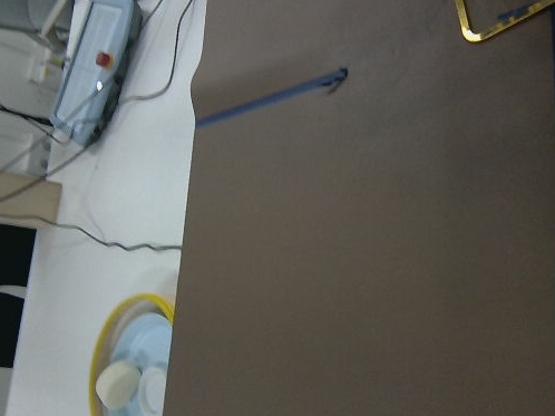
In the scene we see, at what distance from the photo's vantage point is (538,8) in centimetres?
35.3

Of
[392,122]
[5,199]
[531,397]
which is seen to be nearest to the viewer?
[531,397]

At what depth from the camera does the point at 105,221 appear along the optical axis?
0.94 m

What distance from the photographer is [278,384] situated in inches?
17.72

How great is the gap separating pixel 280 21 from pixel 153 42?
469 mm

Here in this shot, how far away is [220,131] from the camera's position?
577 mm

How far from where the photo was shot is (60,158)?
1.12 m

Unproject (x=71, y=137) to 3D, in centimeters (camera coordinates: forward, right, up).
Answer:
(103.5, -40.2, 13.7)

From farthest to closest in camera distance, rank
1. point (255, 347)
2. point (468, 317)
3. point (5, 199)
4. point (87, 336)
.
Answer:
point (5, 199)
point (87, 336)
point (255, 347)
point (468, 317)

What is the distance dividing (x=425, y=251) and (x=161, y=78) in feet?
2.16

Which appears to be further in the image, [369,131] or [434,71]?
[369,131]

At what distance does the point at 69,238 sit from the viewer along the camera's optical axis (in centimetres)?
102.1

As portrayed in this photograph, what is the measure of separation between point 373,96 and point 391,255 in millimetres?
139

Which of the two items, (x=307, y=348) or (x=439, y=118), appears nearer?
(x=439, y=118)

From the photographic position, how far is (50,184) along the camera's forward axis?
1.09 meters

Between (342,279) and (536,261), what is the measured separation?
153 mm

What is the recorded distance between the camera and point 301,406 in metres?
0.43

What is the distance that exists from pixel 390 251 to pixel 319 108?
158mm

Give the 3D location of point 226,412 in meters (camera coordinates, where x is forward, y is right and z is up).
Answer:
(0.486, -0.048, -0.193)

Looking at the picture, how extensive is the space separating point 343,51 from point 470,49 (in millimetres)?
124

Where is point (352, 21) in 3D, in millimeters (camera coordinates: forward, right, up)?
(473, 69, 169)

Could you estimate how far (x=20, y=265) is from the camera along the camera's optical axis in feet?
4.66

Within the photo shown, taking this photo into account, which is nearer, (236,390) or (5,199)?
(236,390)
